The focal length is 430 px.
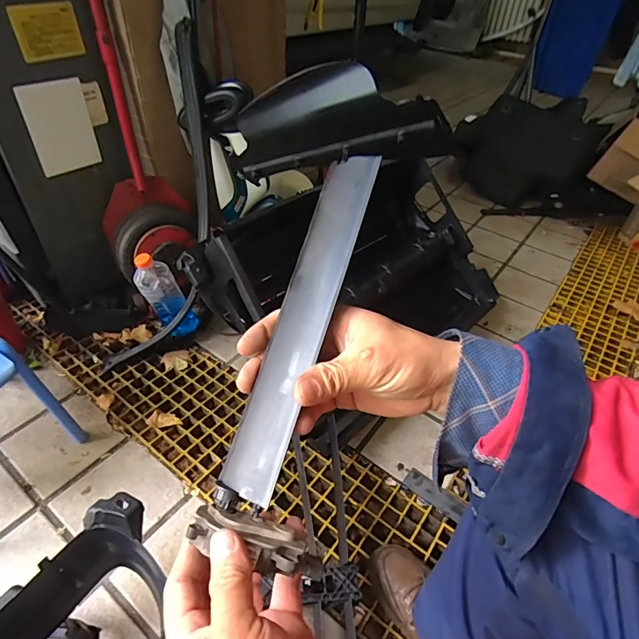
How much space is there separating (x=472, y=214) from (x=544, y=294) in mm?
599

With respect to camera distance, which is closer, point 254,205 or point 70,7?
point 70,7

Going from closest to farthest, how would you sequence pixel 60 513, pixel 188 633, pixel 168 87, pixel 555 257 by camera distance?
pixel 188 633 → pixel 60 513 → pixel 168 87 → pixel 555 257

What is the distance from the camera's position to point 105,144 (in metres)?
1.164

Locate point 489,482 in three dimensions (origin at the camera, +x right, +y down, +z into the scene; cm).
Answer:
(13.3, 12.8, 33.4)

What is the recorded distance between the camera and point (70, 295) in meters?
1.232

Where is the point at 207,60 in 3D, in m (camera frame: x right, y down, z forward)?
(-0.303, -0.701, 1.152)

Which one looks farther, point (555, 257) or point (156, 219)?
point (555, 257)

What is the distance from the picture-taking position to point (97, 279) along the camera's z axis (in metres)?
1.268

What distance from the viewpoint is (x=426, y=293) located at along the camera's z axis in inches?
51.49

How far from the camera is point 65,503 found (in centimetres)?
87.4

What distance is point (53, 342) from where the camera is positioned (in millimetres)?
1195

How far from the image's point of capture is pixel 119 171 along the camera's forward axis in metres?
1.209

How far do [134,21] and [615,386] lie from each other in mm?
1272

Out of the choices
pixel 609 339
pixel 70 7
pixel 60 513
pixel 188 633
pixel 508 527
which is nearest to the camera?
pixel 188 633

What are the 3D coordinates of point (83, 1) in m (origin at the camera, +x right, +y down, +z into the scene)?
(-0.541, -0.732, 0.979)

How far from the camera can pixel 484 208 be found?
2083mm

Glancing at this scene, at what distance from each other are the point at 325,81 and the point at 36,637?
0.827m

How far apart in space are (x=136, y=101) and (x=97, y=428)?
2.831ft

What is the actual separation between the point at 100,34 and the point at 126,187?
0.366m

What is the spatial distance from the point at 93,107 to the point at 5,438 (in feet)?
2.776

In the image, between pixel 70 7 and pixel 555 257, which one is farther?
pixel 555 257

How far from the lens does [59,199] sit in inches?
44.62
